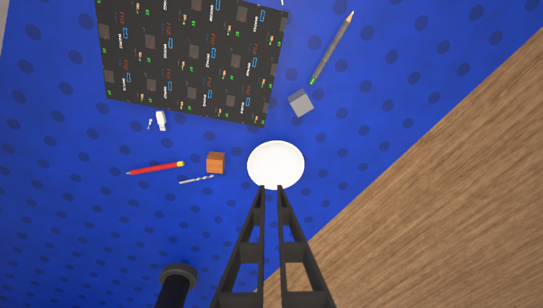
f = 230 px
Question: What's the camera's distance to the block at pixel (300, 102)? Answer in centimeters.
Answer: About 33 centimeters

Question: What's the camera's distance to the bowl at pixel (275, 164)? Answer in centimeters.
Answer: About 42 centimeters

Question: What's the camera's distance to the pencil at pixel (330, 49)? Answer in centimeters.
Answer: About 33 centimeters

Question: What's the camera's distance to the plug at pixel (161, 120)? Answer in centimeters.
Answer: About 37 centimeters

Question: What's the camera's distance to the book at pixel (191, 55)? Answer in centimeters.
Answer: About 31 centimeters

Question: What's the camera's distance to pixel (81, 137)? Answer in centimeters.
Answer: About 39 centimeters

